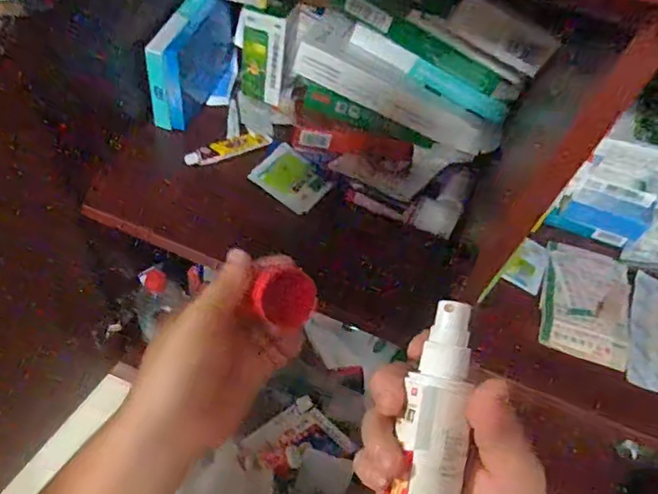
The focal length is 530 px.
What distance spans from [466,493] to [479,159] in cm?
41.7

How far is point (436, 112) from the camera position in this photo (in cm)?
61.1

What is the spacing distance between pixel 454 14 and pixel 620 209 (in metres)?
0.267

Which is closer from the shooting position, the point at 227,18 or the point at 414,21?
the point at 414,21

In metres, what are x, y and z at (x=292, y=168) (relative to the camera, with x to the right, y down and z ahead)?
(-0.044, -0.087, 0.626)

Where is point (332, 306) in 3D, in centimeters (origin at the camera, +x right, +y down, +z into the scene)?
(0.2, 7.3, 64.9)

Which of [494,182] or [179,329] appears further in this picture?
[494,182]

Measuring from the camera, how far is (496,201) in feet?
1.942

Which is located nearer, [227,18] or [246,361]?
[246,361]

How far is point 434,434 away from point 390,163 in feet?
1.394

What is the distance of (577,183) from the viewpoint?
618mm

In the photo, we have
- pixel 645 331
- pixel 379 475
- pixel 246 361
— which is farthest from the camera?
pixel 645 331

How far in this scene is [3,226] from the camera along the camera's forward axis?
0.488 m

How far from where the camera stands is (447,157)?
0.616 meters

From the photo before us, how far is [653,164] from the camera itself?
1.940ft

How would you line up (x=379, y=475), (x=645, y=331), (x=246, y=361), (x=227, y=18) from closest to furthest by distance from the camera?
(x=379, y=475), (x=246, y=361), (x=645, y=331), (x=227, y=18)

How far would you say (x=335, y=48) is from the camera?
599 mm

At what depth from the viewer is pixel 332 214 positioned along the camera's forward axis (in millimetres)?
649

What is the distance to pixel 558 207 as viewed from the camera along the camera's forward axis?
63.7 cm

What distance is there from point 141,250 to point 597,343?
1.619 feet

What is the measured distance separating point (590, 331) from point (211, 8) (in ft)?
1.770

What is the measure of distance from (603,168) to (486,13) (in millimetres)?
197

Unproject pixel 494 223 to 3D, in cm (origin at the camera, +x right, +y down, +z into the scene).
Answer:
(16.6, -2.1, 59.1)
